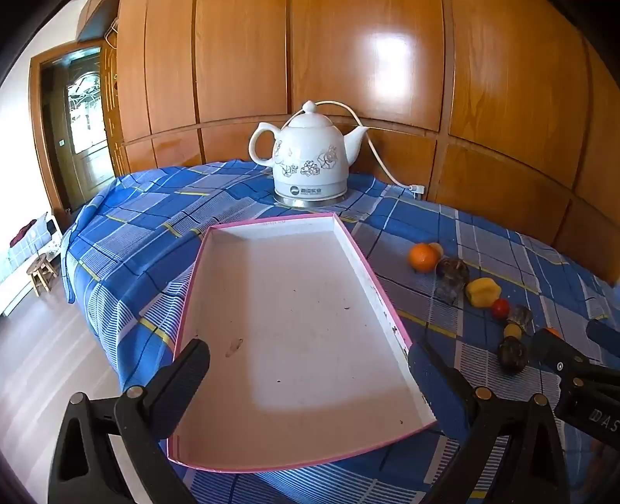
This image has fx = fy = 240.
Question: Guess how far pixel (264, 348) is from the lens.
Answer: 0.196 metres

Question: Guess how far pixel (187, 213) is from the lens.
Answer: 0.406 metres

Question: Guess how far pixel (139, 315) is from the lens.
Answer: 0.220 metres

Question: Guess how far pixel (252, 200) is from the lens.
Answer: 0.457 metres

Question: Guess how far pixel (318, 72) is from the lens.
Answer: 0.462 metres

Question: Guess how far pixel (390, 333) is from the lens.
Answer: 0.196 metres

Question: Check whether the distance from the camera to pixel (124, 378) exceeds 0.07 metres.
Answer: yes

